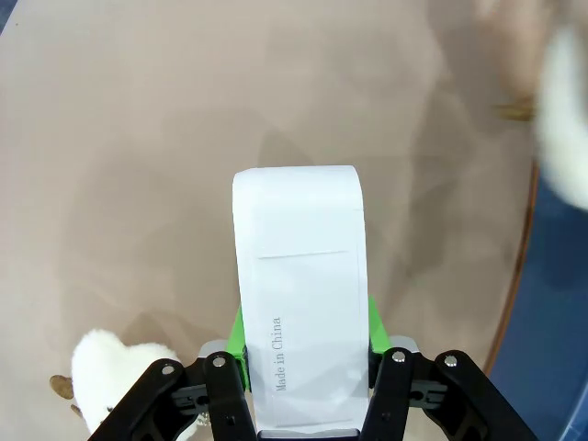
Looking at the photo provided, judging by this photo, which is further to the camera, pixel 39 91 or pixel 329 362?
pixel 39 91

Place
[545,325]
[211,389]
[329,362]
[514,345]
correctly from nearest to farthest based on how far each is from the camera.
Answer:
[211,389] < [329,362] < [545,325] < [514,345]

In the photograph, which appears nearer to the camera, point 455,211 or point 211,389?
point 211,389

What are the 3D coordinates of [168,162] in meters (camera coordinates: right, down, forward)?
(-0.073, -0.037, 0.182)

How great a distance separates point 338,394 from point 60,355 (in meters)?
0.193

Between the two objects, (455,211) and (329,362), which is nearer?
(329,362)

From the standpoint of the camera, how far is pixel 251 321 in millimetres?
115

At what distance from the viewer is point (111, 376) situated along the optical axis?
0.144m

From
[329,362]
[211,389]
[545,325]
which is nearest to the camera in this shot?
[211,389]

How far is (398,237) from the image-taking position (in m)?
0.189

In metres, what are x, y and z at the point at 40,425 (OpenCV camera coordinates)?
(-0.208, 0.165, 0.179)

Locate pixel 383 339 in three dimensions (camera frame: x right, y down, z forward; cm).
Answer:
(3.4, 4.3, 11.7)

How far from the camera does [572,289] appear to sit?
13.0cm

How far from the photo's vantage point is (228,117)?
0.602 ft

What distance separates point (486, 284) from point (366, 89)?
147mm

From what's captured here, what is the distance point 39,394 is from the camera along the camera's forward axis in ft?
0.586

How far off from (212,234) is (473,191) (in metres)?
0.163

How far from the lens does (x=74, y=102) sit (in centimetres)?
17.8

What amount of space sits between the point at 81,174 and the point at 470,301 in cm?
26.3

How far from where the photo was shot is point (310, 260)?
0.116 metres

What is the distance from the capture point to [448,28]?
189 mm

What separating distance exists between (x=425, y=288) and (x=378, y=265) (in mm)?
35

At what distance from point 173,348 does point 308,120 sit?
158mm
